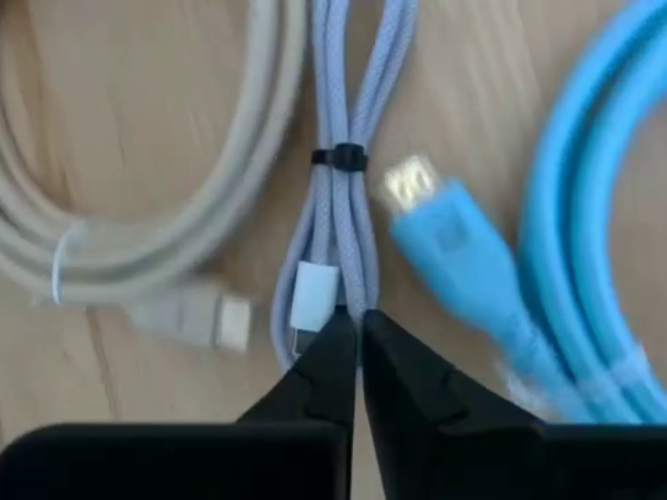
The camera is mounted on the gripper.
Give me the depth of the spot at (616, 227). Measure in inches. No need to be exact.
4
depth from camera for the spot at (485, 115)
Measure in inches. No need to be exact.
4
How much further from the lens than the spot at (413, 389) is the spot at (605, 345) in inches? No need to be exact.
1
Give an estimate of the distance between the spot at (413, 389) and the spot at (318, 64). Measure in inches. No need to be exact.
3
